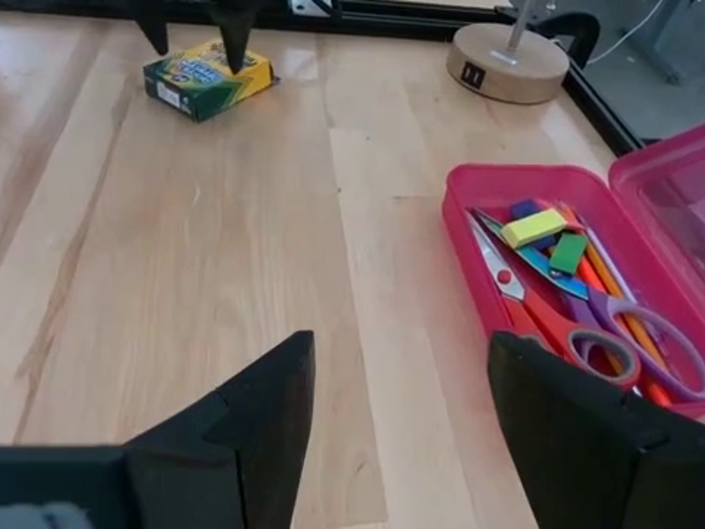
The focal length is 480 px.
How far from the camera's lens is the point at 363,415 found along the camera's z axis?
276 millimetres

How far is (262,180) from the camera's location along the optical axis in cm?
40.2

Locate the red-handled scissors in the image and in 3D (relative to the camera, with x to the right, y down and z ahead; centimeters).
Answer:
(528,300), at (12.2, 2.5, 33.1)

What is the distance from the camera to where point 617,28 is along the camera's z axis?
9.900ft

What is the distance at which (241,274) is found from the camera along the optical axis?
0.333 m

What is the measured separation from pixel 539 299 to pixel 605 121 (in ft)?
0.950

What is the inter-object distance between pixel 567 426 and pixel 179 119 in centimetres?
44.8

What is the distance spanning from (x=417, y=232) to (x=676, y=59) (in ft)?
10.887

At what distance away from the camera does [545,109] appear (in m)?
0.542

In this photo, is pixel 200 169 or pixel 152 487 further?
pixel 200 169

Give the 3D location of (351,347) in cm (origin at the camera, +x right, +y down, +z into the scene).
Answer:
(-0.1, 5.3, 30.5)

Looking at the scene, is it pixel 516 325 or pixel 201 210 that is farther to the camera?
pixel 201 210

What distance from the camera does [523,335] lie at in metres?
0.311

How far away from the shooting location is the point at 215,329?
0.989 feet

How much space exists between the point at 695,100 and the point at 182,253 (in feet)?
9.961

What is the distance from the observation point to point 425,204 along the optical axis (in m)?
0.406

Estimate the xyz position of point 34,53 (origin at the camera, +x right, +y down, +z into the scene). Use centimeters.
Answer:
(-32.9, -21.8, 49.0)

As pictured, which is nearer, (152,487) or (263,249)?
(152,487)
